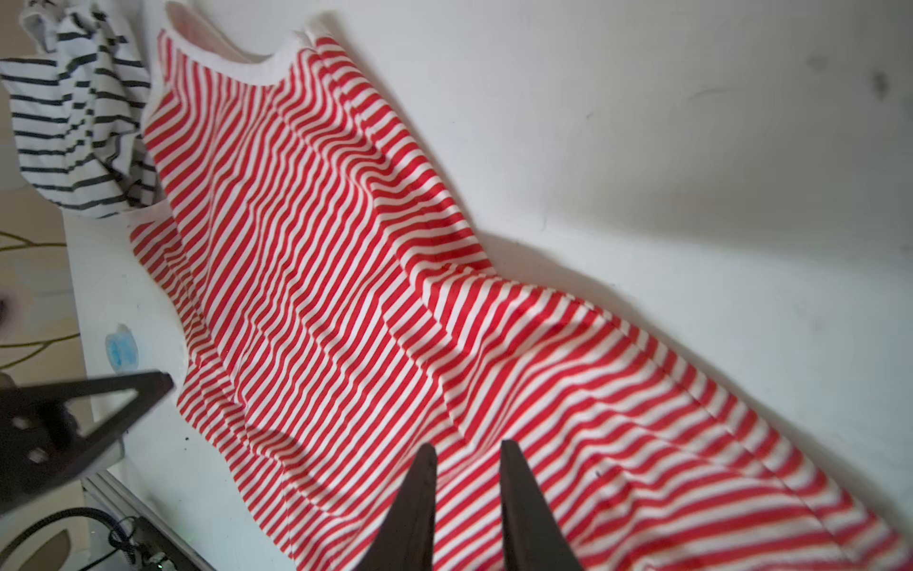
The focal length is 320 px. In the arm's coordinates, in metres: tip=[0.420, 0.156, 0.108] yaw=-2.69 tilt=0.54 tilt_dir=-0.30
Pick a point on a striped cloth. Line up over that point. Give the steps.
Striped cloth: pixel (366, 346)
Spot straight below the gripper: (523, 364)
Offset right in the picture ≈ -0.118 m
Offset up in the picture ≈ -0.009 m (measured parallel to the ground, though from here the point appears above the landing spot)
Picture right, in the arm's axes = (cos(yaw), sin(yaw)) = (cos(-2.69), sin(-2.69)) = (-0.900, -0.436)
Picture up, in the arm's axes = (-sin(yaw), cos(yaw)) = (0.436, -0.900)
Move = offset right × picture right + offset up × picture up = -0.118 × (-0.900, -0.436) + (-0.009) × (0.436, -0.900) = (0.102, 0.060) m
Target = tip + move = (0.420, 0.156) + (0.102, 0.060) = (0.522, 0.216) m
Distance to move = √(0.102² + 0.060²) = 0.118 m
Lined up to begin with (within 0.02 m)? 0.118 ≥ 0.02, so no
